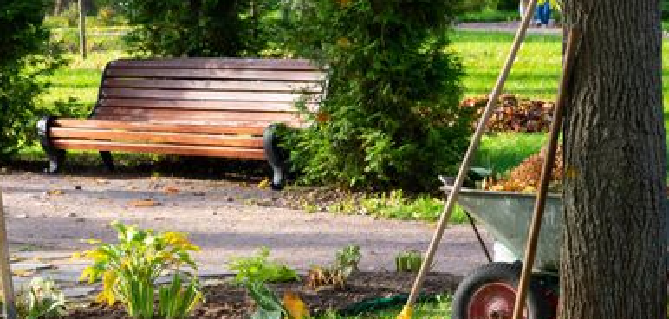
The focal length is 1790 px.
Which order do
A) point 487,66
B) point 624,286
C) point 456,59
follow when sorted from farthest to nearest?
point 487,66 > point 456,59 > point 624,286

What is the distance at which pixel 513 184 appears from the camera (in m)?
7.24

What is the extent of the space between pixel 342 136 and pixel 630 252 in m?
6.15

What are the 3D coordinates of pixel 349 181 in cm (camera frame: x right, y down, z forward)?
(10, 15, 1242)

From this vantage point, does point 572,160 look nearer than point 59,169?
Yes

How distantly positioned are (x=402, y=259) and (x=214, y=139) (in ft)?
14.6

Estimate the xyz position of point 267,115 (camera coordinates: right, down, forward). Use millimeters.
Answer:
(-507, -335, 13604)

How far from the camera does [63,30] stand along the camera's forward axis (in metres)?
31.1

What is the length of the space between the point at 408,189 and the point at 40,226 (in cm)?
259

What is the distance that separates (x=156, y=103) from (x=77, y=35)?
15517 mm

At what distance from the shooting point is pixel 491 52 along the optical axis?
24518mm

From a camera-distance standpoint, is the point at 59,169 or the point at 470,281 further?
the point at 59,169

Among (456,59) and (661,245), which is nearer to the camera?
(661,245)

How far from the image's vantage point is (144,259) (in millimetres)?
7675

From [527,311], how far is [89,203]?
6052mm

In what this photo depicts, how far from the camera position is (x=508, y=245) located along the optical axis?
23.3 ft

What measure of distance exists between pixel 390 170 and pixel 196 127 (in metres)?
1.85

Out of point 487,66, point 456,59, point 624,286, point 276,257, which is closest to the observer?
point 624,286

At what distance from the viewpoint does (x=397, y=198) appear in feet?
39.3

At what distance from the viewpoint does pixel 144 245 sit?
302 inches

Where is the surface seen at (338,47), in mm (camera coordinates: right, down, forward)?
(30, -770, 12345)

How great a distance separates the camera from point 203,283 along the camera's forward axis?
349 inches

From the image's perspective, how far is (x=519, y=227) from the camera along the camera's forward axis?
697 centimetres
